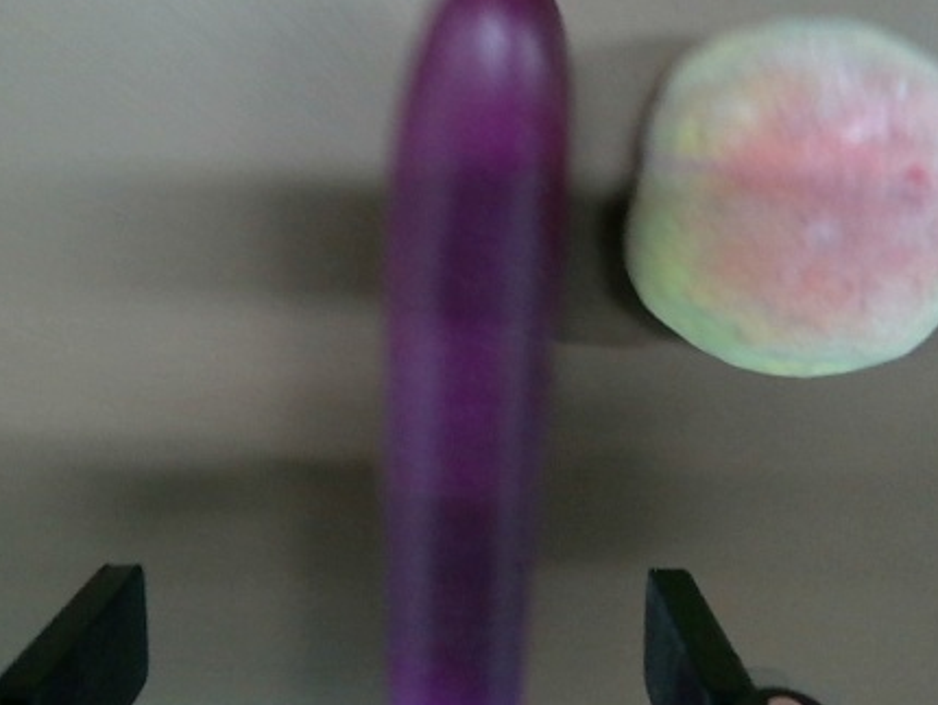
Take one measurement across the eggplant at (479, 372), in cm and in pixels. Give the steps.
Real size ≈ 3.6 cm
Edges: (386, 367), (547, 377)
Apparent size = √((547 - 386)² + (377 - 367)²) = 161 px
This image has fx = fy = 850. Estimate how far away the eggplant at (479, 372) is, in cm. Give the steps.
Depth = focal length × real size / apparent size = 850 × 3.6 / 161 = 19.0 cm
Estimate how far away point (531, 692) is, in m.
0.247
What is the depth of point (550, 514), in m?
0.235
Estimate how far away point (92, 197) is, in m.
0.201
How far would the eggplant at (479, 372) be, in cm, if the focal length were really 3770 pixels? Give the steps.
Depth = focal length × real size / apparent size = 3770 × 3.6 / 161 = 84.3 cm
